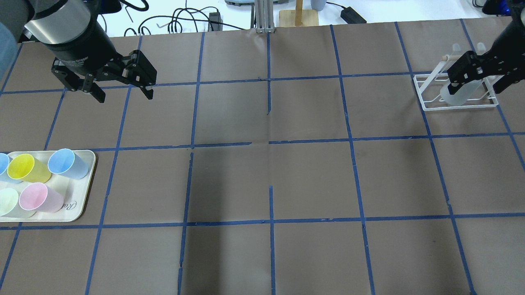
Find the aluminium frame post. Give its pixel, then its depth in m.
(264, 9), 0.972 m
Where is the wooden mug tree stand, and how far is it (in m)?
(298, 17), 1.141 m
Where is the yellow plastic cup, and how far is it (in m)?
(23, 166), 0.841 m
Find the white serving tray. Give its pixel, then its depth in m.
(74, 193), 0.846 m
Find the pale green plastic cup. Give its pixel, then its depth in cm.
(9, 203), 80.2 cm
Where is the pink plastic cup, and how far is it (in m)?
(37, 197), 0.809 m
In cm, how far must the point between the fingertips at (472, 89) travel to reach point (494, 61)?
10.7
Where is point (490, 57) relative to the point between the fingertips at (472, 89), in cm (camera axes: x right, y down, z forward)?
-4.1, -3.4, -9.7
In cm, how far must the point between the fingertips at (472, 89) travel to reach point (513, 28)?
16.2
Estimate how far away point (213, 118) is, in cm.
93.6
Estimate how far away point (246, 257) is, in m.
0.75
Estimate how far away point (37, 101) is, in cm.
100.1
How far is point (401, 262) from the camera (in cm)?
72.5
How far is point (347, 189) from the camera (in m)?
0.81
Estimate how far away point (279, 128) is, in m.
0.90
